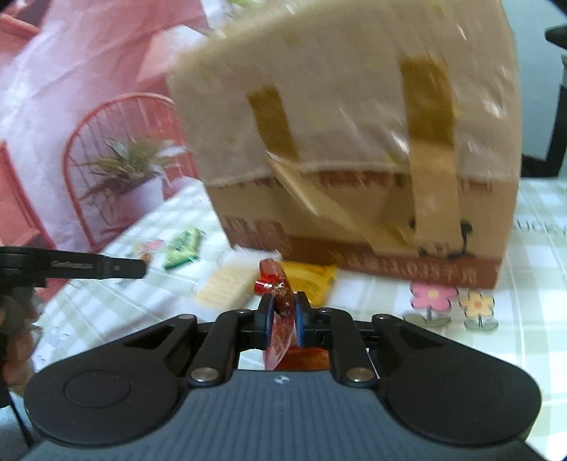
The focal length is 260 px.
point (371, 96) distance from lens:
13.8 cm.
point (352, 210) depth (from camera):
19.7 cm.
distance from camera to point (209, 316):
21.7 cm.
